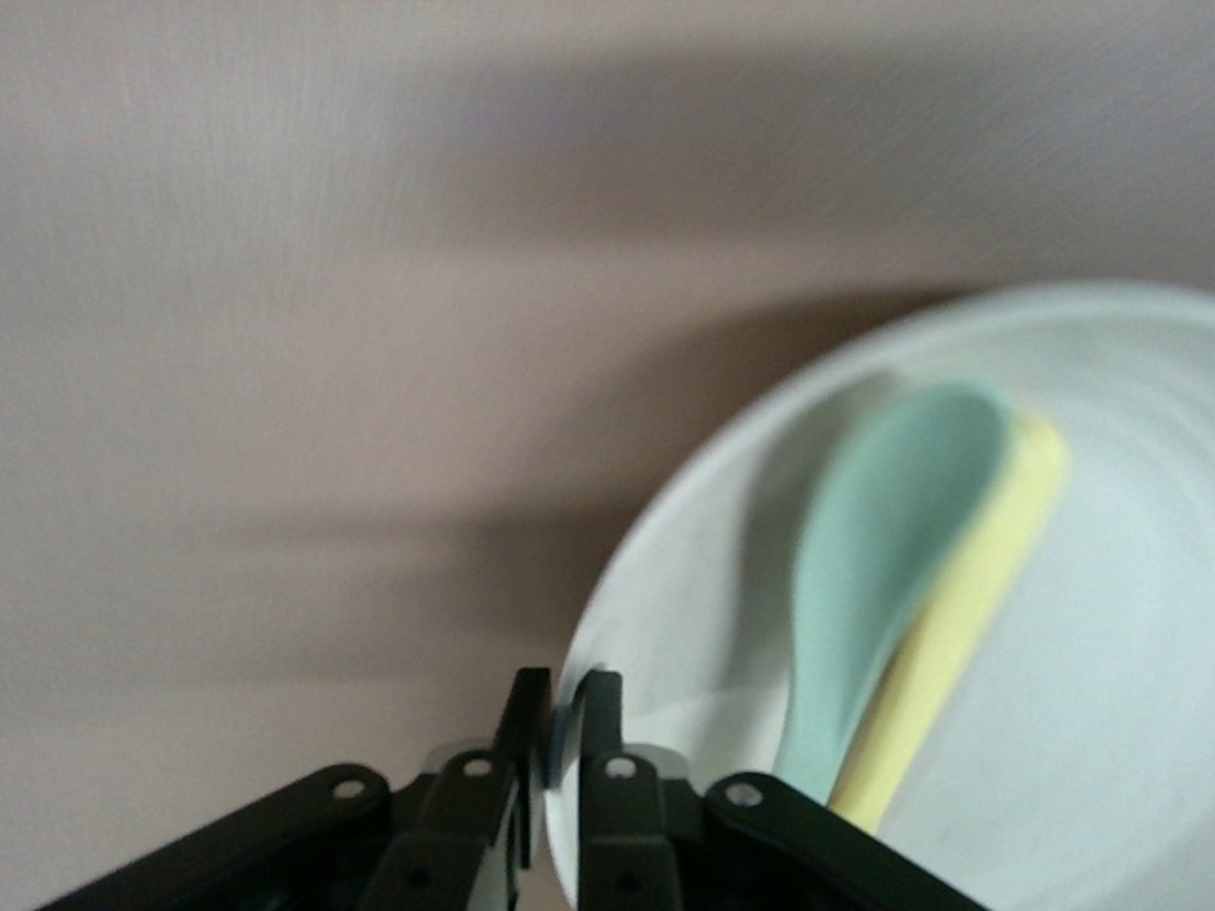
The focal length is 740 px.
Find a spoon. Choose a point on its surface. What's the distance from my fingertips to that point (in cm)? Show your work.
Where the fingertips would meet: pixel (567, 741), depth ≈ 16.4 cm
Spoon: pixel (883, 551), depth ≈ 16.5 cm
Forward = object depth - fingertip depth = 16.5 - 16.4 = 0.1 cm
Right of the fingertips ≈ 7.1 cm
Down from the fingertips ≈ -4.3 cm
Total distance = √(forward² + right² + down²) = √(0.1² + 7.1² + (-4.3)²) = 8.3 cm
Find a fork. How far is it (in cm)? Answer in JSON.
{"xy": [959, 619], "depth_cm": 17.2}
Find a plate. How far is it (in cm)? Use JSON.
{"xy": [1119, 665], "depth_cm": 18.8}
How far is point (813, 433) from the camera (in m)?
0.16
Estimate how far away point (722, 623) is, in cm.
17.2
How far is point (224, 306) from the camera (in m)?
0.15
